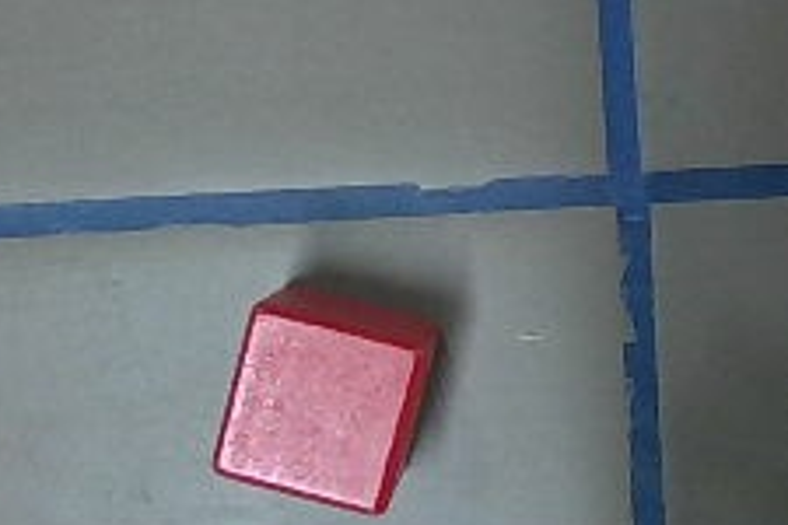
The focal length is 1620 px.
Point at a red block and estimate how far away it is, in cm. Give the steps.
Position in the image: (330, 383)
Endpoints: (302, 493), (351, 304)
Size in pixels = sqrt((351 - 302)**2 + (493 - 304)**2) = 195 px
Real size ~ 5.4 cm
Depth = focal length * real size / size in pixels = 1620 * 5.4 / 195 = 44.9 cm
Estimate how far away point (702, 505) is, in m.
0.493
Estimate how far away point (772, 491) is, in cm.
49.3
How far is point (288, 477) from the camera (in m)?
0.440
